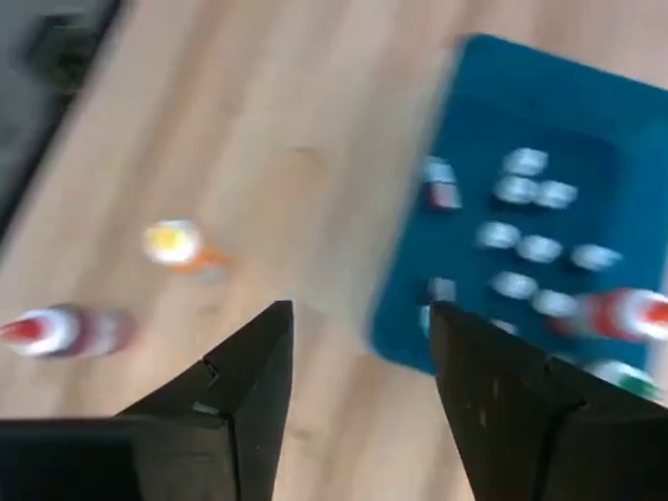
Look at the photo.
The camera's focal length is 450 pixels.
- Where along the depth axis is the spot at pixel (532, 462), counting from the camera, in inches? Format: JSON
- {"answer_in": 2.6}
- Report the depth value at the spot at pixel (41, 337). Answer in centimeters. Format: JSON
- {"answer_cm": 26.0}
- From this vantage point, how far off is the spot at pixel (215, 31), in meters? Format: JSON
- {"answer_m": 0.412}
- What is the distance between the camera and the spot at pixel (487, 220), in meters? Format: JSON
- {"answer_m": 0.379}
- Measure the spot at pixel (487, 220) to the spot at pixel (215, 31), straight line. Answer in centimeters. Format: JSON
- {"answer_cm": 29.8}
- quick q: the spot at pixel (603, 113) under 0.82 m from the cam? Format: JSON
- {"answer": true}
